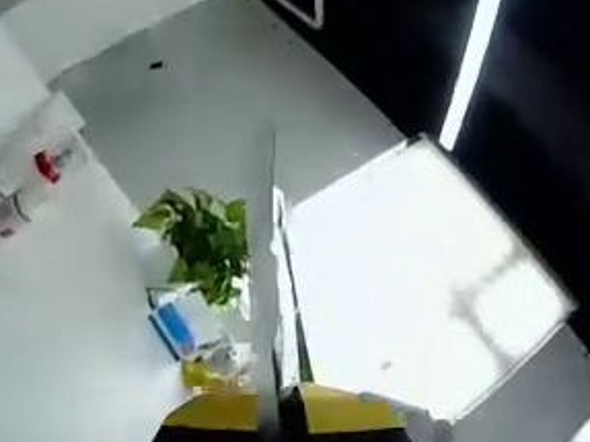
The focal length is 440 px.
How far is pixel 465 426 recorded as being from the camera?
2.299 meters

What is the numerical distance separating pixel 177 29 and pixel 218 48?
0.487 meters

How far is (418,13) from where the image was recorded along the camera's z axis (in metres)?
2.576

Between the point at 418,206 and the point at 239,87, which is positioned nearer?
the point at 418,206

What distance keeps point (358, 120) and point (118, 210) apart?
2.203 meters

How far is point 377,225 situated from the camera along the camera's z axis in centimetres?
286.5

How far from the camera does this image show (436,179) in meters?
2.987

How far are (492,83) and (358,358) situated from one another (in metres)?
1.883

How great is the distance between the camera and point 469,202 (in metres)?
2.907

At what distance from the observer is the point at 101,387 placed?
516 millimetres

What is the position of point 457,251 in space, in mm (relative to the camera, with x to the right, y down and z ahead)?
(1084, 219, 2770)

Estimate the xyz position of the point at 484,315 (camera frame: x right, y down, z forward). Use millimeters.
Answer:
(1218, 626, 2584)

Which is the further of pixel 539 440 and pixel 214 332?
pixel 539 440

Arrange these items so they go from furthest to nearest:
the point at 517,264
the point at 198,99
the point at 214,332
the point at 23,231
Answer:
the point at 198,99
the point at 517,264
the point at 214,332
the point at 23,231

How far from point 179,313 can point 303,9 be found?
3228 millimetres

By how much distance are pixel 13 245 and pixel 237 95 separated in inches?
115.27

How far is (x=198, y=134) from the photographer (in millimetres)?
3092

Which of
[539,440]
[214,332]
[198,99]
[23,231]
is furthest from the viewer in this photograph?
[198,99]

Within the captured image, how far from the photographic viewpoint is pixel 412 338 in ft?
8.381

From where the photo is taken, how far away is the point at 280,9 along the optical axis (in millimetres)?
3673

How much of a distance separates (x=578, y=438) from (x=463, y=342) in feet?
3.796

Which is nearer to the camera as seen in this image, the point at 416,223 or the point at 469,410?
the point at 469,410

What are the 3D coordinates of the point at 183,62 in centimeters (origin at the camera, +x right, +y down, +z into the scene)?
(-92.2, -130.7, 336.4)
